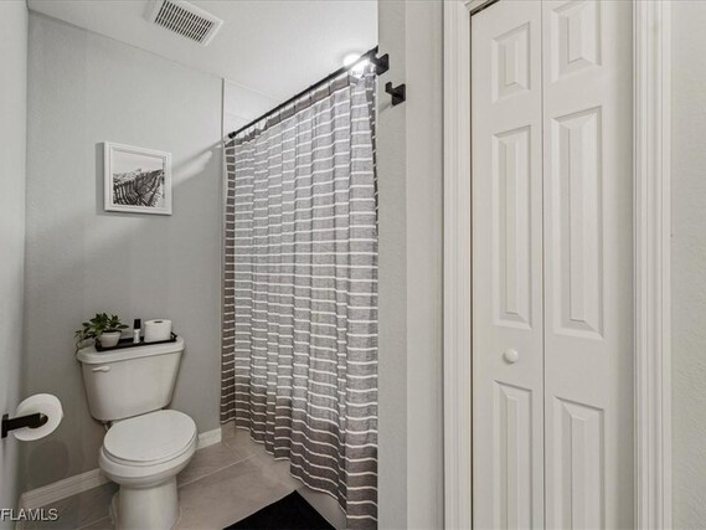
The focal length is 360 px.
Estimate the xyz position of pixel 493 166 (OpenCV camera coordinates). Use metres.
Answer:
(0.33, -0.23, 0.83)

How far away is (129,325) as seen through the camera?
2069 millimetres

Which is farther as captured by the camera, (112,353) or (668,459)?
(112,353)

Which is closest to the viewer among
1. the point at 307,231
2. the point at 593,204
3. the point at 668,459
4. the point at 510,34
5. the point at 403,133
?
the point at 668,459

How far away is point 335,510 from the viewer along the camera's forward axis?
162 centimetres

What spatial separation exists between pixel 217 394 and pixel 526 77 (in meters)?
2.45

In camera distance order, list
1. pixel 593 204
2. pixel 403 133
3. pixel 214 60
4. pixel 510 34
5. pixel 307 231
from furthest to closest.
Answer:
1. pixel 214 60
2. pixel 307 231
3. pixel 403 133
4. pixel 510 34
5. pixel 593 204

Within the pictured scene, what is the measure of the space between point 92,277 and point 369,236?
156cm

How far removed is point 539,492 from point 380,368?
1.57ft

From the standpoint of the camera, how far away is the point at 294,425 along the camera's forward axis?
184cm

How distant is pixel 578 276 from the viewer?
2.27 ft

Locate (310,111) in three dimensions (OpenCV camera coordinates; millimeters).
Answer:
(-207, -775, 1798)

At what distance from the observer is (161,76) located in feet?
7.14

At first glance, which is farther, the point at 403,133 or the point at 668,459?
the point at 403,133

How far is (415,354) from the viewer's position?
0.95 metres

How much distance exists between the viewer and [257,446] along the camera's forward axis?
7.32ft

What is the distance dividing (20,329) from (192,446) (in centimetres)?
93

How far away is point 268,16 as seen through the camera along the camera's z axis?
1786 millimetres

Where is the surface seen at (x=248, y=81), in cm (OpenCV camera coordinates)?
(-70, -124, 244)

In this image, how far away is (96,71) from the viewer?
1.97 m

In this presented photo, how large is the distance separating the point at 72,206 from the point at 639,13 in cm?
235

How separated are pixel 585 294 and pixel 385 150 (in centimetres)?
64

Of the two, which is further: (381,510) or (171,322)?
(171,322)
